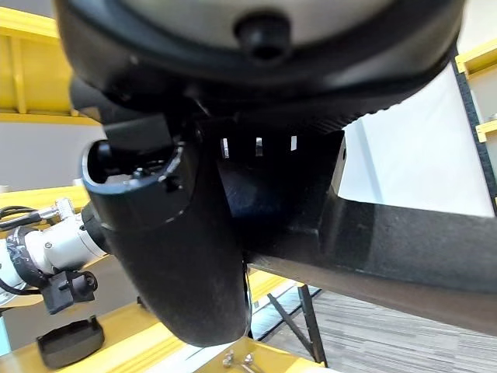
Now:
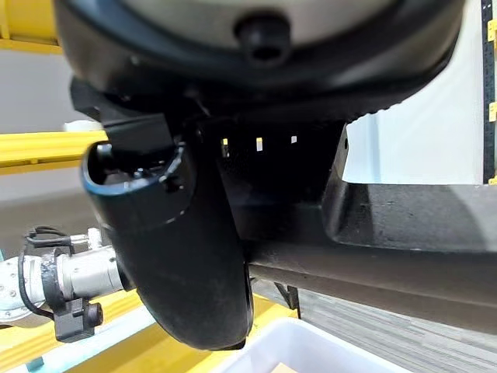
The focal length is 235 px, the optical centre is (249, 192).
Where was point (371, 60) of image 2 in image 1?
on the gripper
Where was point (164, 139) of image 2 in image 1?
on the gripper
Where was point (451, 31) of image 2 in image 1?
on the gripper
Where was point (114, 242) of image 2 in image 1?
on the gripper
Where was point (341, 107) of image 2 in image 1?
on the gripper
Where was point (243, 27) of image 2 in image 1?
on the gripper
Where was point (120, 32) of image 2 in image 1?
on the gripper
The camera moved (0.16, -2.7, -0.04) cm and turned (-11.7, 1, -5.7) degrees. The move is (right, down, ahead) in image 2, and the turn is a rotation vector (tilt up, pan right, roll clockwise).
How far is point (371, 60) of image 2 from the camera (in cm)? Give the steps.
Same point in image 1: it moves with the camera, so can't triangulate
Depth ≈ 4.7 cm
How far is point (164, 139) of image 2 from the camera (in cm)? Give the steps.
Same point in image 1: it moves with the camera, so can't triangulate
Depth ≈ 6.0 cm
